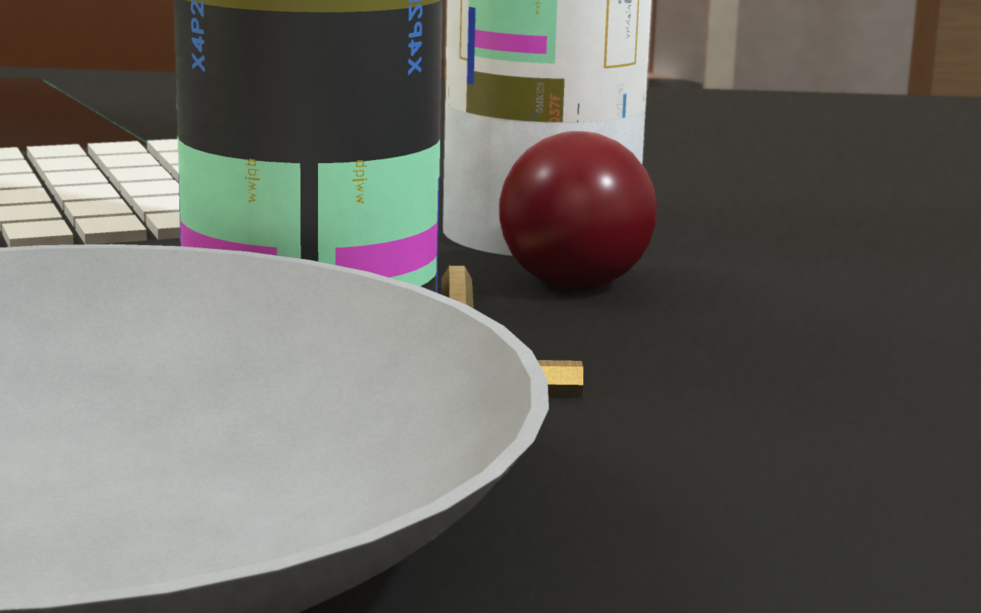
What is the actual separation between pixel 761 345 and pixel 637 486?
0.100 metres

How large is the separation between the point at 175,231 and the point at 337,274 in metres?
0.104

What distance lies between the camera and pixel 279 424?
35.1 cm

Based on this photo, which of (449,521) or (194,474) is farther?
(194,474)

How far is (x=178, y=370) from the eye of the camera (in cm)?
36.8

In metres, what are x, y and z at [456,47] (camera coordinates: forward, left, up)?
(0.503, 0.010, 0.075)

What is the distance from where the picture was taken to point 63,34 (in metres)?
3.844

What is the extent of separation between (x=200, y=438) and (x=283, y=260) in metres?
0.047

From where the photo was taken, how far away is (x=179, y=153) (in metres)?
0.405

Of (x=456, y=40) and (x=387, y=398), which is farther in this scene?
(x=456, y=40)

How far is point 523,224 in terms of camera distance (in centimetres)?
45.7

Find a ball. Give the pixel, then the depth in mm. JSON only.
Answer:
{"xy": [577, 210], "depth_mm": 450}

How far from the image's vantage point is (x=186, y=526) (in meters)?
0.312

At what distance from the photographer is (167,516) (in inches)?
12.43

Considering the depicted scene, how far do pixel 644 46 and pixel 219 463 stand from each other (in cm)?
22.0

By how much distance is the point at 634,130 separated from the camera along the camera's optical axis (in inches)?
20.03

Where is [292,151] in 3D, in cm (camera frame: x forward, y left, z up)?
(38.3, 4.4, 3.4)
